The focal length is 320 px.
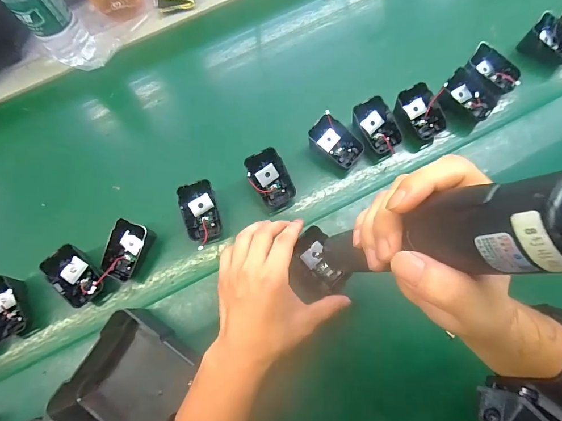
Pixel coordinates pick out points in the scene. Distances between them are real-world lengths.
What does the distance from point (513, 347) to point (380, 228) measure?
12.2 centimetres

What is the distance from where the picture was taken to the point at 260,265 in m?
0.303

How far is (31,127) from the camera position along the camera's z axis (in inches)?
20.82

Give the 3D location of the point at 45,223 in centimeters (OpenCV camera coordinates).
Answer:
(-48.8, 2.7, 65.4)

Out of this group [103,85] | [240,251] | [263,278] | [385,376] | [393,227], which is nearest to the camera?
[393,227]

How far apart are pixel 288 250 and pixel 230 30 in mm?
454

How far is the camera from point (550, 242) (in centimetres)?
11.9

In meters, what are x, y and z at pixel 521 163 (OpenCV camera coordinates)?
(0.309, -0.061, 0.421)

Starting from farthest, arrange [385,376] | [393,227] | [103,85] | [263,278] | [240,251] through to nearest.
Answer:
[103,85], [385,376], [240,251], [263,278], [393,227]

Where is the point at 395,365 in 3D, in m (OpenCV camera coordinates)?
(0.122, 0.165, 0.358)

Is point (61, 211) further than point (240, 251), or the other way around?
point (61, 211)

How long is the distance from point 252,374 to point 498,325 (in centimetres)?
19.5

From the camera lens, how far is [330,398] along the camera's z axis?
35.4 centimetres

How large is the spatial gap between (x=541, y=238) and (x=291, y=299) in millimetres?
212

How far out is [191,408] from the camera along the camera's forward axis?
0.279m

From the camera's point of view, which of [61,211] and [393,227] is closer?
[393,227]

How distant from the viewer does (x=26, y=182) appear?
593 millimetres

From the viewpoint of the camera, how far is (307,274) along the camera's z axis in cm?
36.5

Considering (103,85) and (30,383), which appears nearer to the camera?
(30,383)

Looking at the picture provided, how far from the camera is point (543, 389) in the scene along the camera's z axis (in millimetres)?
230

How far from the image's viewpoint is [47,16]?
1.364 feet

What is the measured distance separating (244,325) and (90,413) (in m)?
0.203

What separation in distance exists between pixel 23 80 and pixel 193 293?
44.8 centimetres
